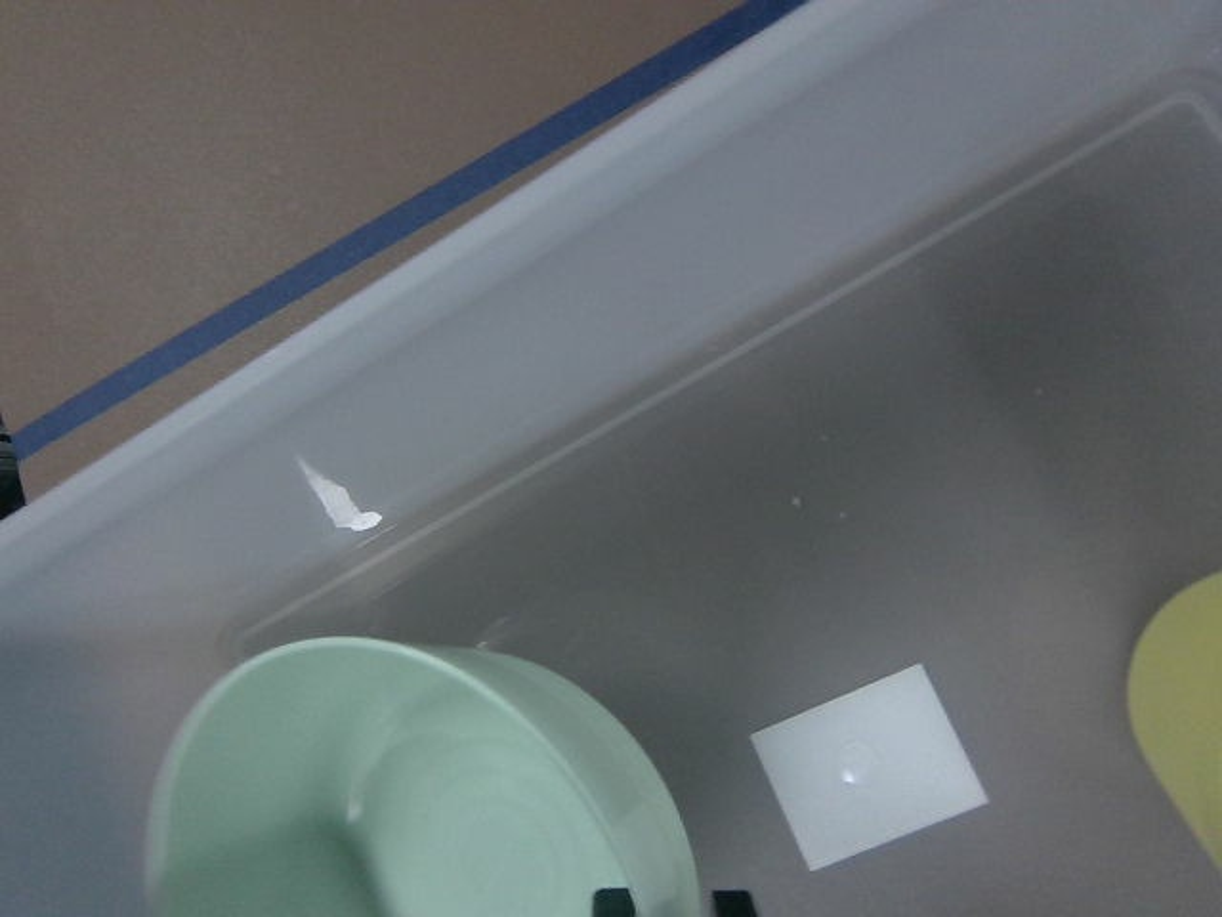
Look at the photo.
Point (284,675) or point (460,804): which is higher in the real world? Point (284,675).
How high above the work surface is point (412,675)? ~1.7in.
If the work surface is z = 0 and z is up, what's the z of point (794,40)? ~3.9in.
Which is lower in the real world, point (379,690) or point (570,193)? Point (379,690).
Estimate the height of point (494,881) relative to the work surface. ~1.3in.
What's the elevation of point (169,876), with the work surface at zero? ~2.6in.
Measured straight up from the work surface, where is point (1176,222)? ~0.0in.
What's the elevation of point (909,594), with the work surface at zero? ~0.0in.
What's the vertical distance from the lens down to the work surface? ~9.0in.
